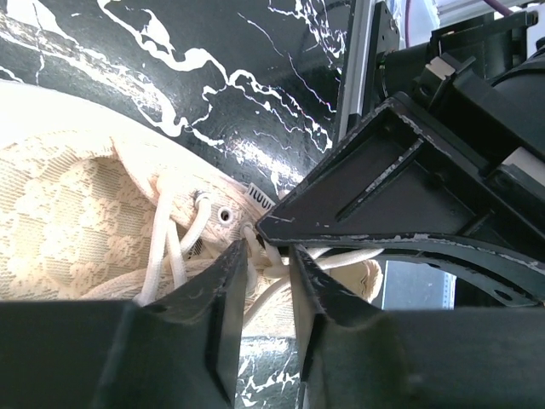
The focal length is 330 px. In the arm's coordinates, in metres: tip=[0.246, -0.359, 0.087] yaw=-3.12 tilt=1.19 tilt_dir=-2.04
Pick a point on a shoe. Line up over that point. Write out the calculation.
Shoe: at (100, 195)
Where the gripper would land: (269, 250)
Gap right in the picture ≈ -0.059 m
Gap up in the picture ≈ 0.021 m
Picture right, in the arm's axes = (cos(yaw), sin(yaw)) = (cos(-3.12), sin(-3.12)) = (-1.000, -0.022)
Picture up, in the arm's axes = (-sin(yaw), cos(yaw)) = (0.022, -1.000)
Move = gap right × picture right + gap up × picture up = -0.059 × (-1.000, -0.022) + 0.021 × (0.022, -1.000) = (0.059, -0.020) m
Goal = tip + move = (0.246, -0.359) + (0.059, -0.020) = (0.305, -0.379) m
Distance to move = √(0.059² + (-0.020)²) = 0.062 m
Lined up to begin with (within 0.02 m)? 0.062 ≥ 0.02, so no
